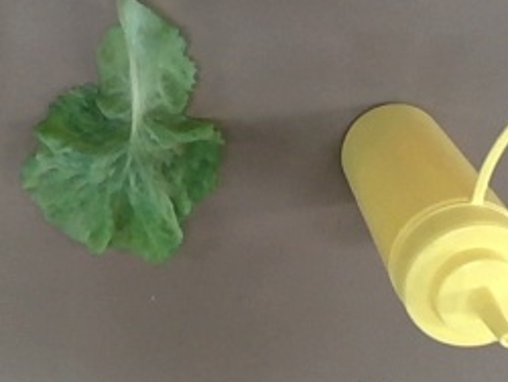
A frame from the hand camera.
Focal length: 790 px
### What's the grasp width for the leaf at (122, 149)? (in inches) Leave out the unit.
4.4

### Tell me how far into the scene the leaf at (122, 149) sits, measured from the camera. (in inches) Leave out the unit.
18.6

